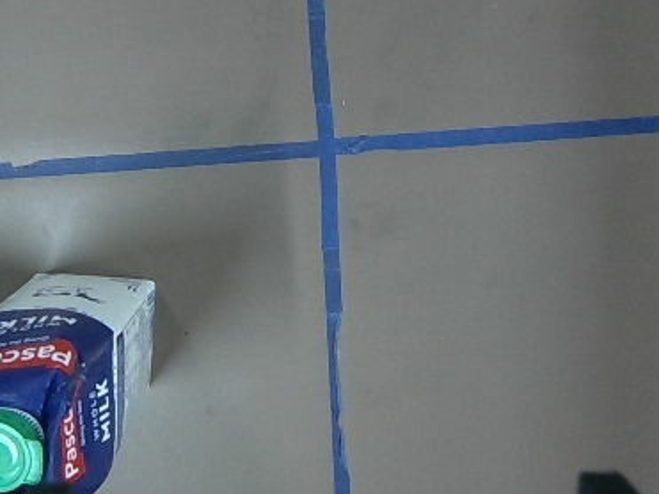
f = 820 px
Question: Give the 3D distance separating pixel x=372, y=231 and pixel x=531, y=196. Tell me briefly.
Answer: 98 millimeters

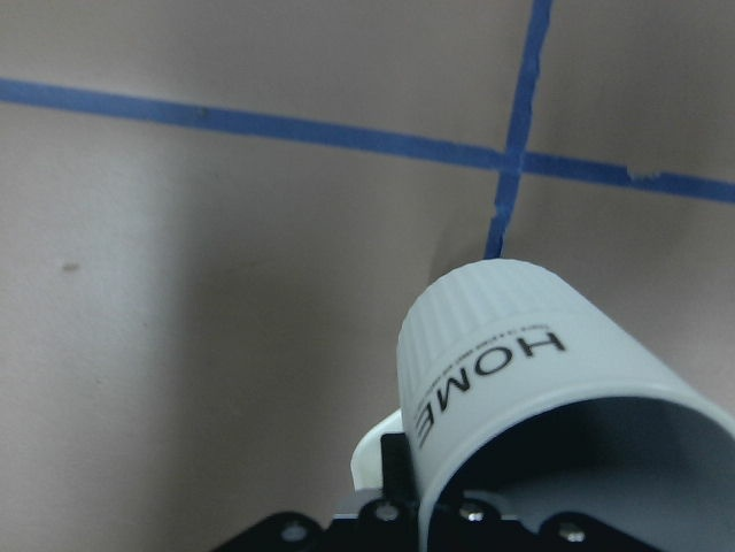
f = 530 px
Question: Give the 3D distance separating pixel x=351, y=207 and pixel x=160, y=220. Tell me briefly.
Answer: 84 millimeters

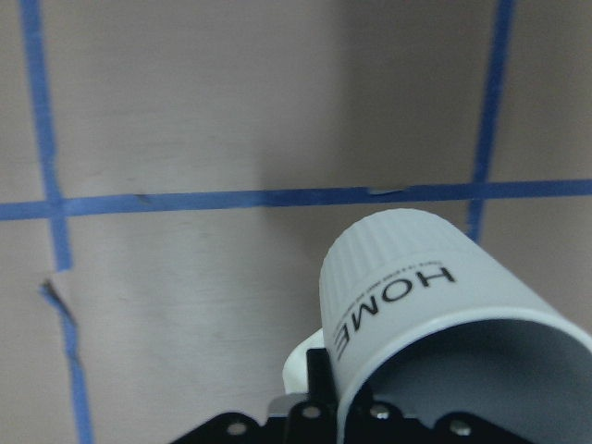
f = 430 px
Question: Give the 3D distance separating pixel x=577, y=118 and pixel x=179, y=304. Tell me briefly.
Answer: 263 millimeters

